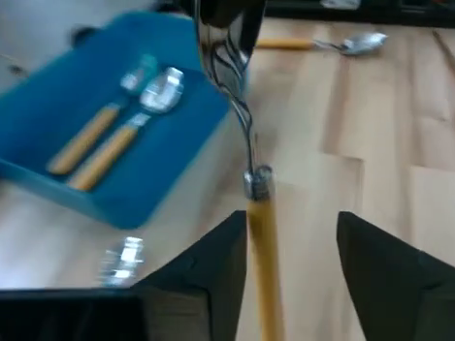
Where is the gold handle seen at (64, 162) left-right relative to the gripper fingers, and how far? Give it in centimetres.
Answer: 21.6 centimetres to the left
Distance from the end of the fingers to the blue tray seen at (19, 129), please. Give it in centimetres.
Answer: 34.0 centimetres
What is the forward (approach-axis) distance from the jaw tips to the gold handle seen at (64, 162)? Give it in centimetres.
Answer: 20.5 centimetres
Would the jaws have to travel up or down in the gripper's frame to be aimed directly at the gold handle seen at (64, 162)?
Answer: down
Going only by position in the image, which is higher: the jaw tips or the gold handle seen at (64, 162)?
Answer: the gold handle seen at (64, 162)
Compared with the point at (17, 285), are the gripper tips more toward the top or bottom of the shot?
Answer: top
